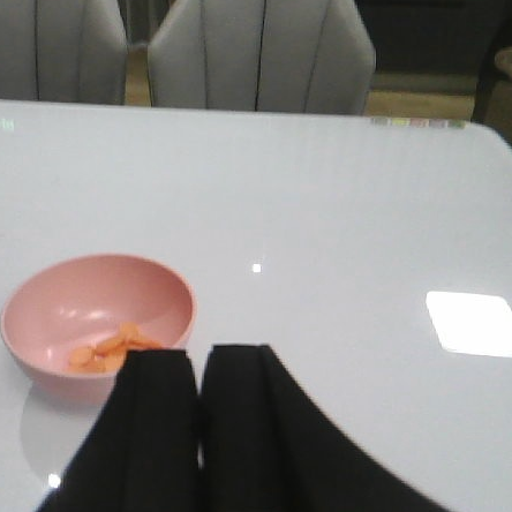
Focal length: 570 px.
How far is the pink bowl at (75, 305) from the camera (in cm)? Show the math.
Real size ≈ 13.1 cm
Edges: (23, 369), (169, 270)
Size in the image = √((169 - 23)² + (369 - 270)²) = 176 px
Depth = focal length × real size / size in the image = 570 × 13.1 / 176 = 42.4 cm
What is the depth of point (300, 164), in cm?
74.2
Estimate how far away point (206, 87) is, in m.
1.30
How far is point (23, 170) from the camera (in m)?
0.72
